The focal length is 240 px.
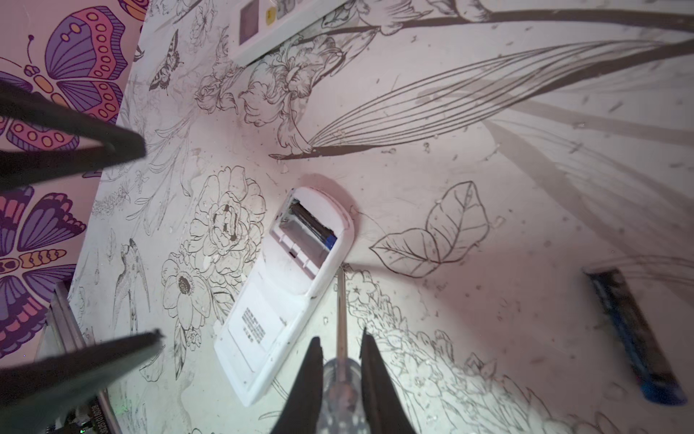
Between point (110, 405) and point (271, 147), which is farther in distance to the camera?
point (110, 405)

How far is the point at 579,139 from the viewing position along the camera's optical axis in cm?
10.8

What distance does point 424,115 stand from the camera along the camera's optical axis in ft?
0.475

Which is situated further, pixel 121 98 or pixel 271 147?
pixel 121 98

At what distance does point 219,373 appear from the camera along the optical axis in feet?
0.678

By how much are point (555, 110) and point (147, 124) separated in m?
0.447

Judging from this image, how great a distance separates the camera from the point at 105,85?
438mm

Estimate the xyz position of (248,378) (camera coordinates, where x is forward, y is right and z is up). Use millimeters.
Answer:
(169, -64, -108)

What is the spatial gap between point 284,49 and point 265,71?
0.083 feet

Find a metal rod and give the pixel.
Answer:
(341, 300)

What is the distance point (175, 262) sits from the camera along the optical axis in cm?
26.5

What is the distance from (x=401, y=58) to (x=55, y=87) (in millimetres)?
562

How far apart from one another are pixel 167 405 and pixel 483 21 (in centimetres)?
38.6

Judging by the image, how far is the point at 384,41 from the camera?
165mm

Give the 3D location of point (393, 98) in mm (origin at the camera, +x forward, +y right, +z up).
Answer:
(156, 33, 68)

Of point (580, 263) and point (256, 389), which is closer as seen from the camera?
point (580, 263)

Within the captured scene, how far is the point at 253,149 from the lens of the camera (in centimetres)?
22.1

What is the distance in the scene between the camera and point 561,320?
0.339 ft
